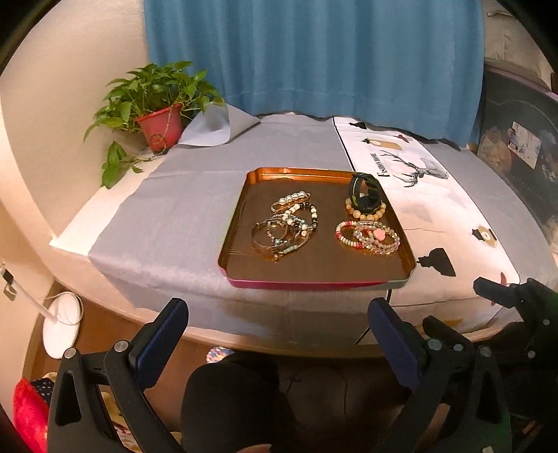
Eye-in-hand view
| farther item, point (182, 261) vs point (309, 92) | point (309, 92) |
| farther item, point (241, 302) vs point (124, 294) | point (124, 294) |
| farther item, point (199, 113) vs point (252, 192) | point (199, 113) |
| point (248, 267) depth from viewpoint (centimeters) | 27 |
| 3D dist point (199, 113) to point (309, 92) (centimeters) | 37 |
